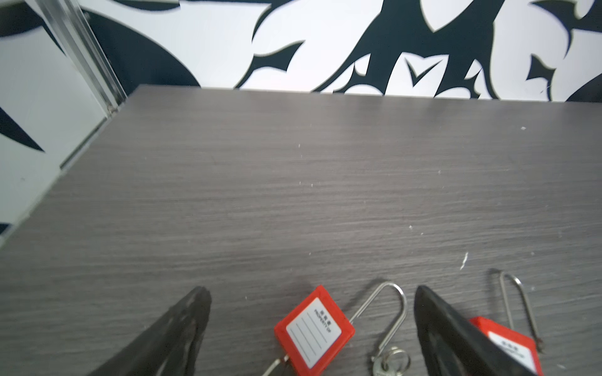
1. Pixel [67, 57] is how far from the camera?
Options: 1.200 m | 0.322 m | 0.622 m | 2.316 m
0.322 m
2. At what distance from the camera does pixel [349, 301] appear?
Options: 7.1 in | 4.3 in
7.1 in
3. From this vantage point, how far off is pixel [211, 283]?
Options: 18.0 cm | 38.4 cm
18.0 cm
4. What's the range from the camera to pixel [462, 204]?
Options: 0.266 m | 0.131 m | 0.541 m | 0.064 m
0.266 m
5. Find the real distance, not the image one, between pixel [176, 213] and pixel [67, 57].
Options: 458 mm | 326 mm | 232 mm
326 mm
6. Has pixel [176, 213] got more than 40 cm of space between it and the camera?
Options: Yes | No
No
